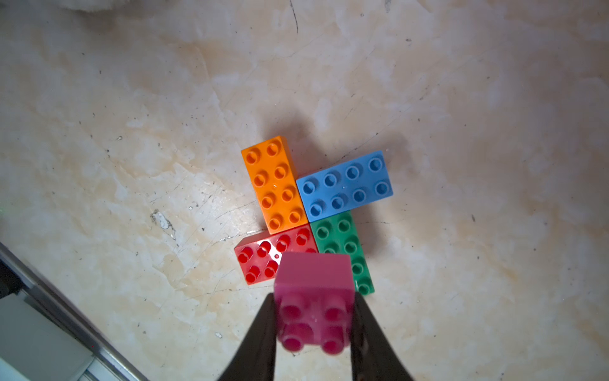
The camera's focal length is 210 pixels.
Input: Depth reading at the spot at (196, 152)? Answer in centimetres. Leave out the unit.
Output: 20.0
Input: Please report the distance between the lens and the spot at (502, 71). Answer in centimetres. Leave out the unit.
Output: 16.7
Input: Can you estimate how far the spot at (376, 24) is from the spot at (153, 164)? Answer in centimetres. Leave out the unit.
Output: 23.0
